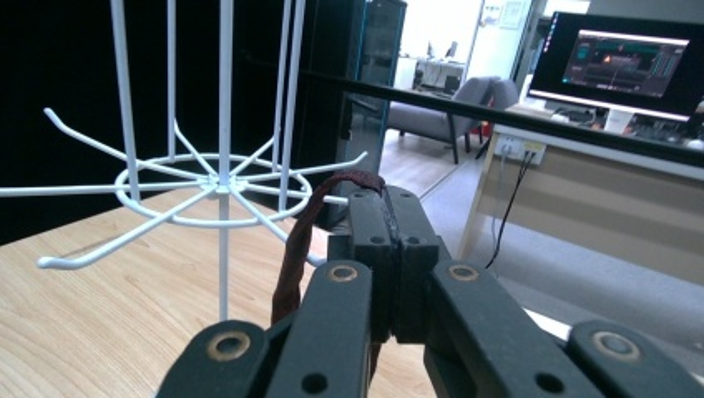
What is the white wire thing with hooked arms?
It is a wire rack with hooks.
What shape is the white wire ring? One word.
Round
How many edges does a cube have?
Twelve edges
Which of the monitor at (x=631, y=63) and point (x=354, y=373) is the camera farther from? Format: JSON
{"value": "monitor at (x=631, y=63)"}
Estimate the distance from the camera to point (x=409, y=242). Measure in meters. Format: JSON
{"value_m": 0.08}
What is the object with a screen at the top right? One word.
Monitor
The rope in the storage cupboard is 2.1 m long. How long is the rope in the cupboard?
The rope is 2.1 m long.
